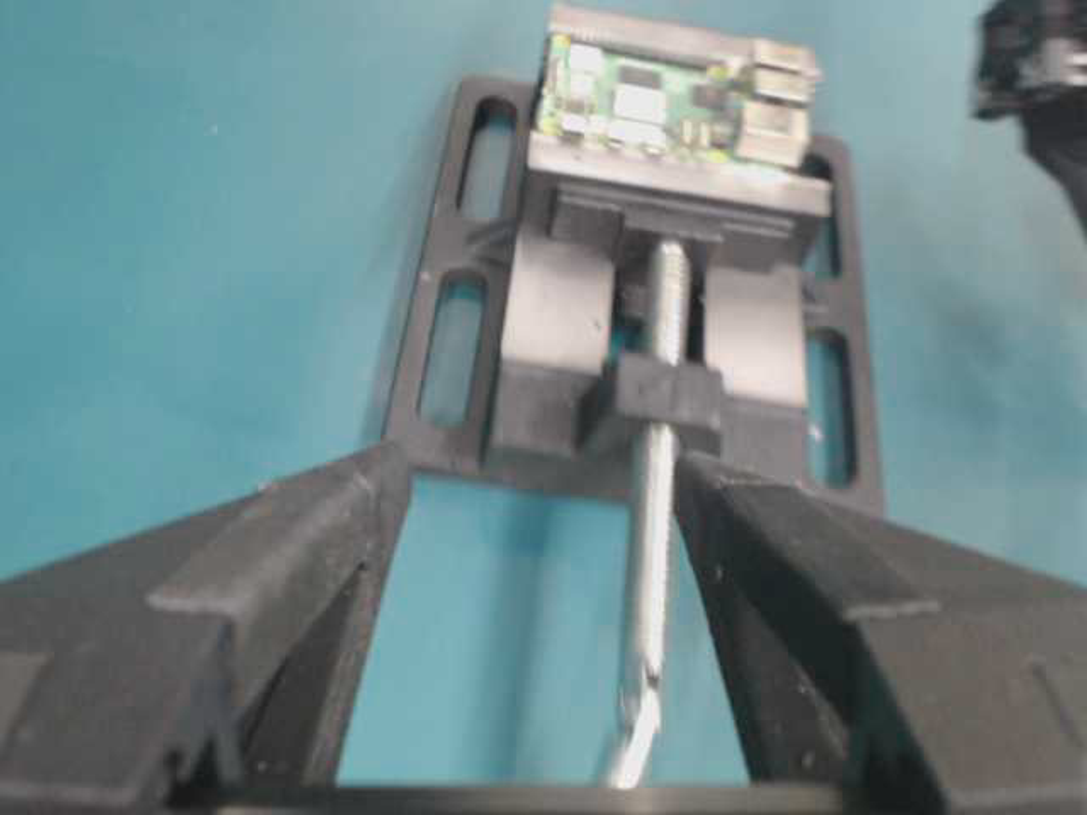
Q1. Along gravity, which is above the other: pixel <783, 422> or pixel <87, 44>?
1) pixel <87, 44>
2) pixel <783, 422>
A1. 2

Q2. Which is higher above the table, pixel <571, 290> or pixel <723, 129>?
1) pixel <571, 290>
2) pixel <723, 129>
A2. 2

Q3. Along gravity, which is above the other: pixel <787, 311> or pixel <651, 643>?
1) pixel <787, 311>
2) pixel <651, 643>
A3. 2

